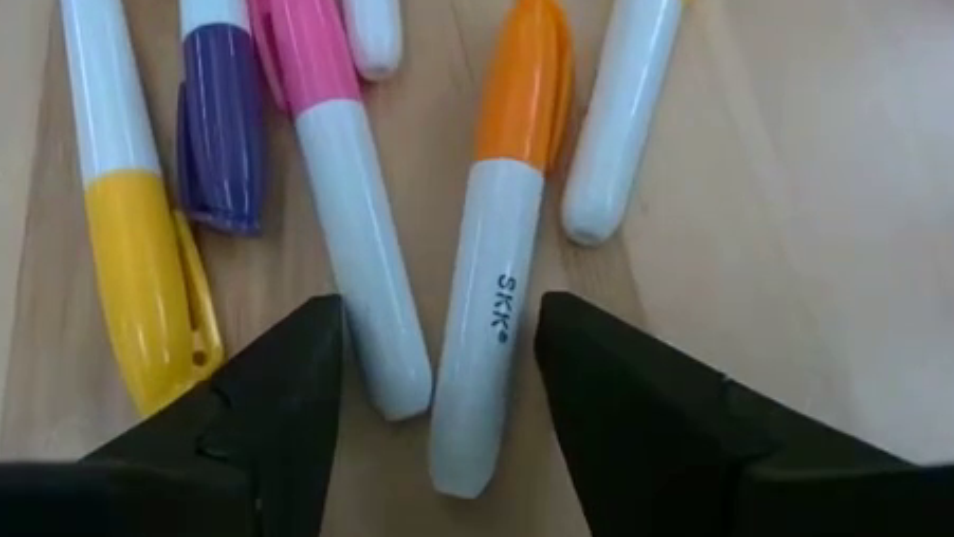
(1) how far do I still have to push forward to be even with the purple-capped marker at (212, 98)
Answer in centimetres.
Solution: The forward distance from the fingertips along the approach axis to the purple-capped marker at (212, 98) is 1.5 centimeters.
(2) What's the along-axis gap between the gripper tips and the pink-capped marker at (337, 184) in centimetres?
Solution: For the fingertips to be even with the pink-capped marker at (337, 184), the arm must advance 0.8 centimeters.
(3) Within 2.3 centimeters, is the end effector aimed at the purple-capped marker at (212, 98)? Yes or no?
Solution: No
(4) Quick one: fingertip distance to the yellow-capped marker at (134, 225) in centimetres?
Solution: The gap between the jaw tips and the yellow-capped marker at (134, 225) is about 5.1 centimeters.
(5) Which way is the pink-capped marker at (337, 184) from the gripper, left or right?
Solution: For alignment with the pink-capped marker at (337, 184), the direction of travel is left.
(6) image from the wrist: is it up or down to get on the orange-capped marker at (491, 246)
Solution: In image space, the end effector points at the orange-capped marker at (491, 246) after moving up.
(7) L/R offset to the orange-capped marker at (491, 246) from the tips in centimetres?
Solution: Compared with the fingertips, the orange-capped marker at (491, 246) sits off to the side by 0.6 centimeters to the right.
